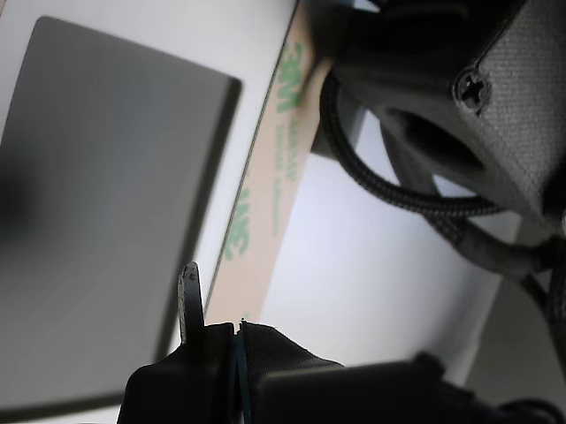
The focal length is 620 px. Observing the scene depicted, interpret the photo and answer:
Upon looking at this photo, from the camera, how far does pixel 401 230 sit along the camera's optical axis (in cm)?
32.3

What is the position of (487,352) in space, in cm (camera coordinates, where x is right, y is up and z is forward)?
(27.1, -17.5, 79.3)

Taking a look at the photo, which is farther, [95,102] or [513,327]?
[513,327]

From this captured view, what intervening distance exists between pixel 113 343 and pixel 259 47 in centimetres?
10.1

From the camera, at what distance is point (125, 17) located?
0.458 feet

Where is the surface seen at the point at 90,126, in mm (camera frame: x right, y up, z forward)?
(-51, 25, 144)

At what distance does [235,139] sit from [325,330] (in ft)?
0.43

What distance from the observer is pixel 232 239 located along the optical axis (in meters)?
0.20

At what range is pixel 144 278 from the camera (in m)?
0.18

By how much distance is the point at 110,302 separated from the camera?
169 millimetres

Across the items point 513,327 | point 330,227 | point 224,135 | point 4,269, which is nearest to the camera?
point 4,269

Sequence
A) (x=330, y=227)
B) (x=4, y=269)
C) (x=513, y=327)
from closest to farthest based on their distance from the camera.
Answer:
(x=4, y=269), (x=330, y=227), (x=513, y=327)

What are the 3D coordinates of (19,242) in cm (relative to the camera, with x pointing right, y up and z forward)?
(-6.7, -0.4, 13.7)

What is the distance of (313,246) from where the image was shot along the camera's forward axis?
9.86 inches

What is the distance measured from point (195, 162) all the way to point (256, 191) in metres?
0.03

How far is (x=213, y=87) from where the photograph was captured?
17.4cm

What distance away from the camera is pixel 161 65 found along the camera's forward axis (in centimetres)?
15.5

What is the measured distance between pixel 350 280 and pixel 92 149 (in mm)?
171

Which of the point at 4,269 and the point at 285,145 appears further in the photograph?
the point at 285,145

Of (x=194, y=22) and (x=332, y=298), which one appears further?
(x=332, y=298)

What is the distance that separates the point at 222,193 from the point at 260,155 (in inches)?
0.76

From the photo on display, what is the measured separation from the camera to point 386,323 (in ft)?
1.18

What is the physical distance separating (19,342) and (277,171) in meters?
0.11
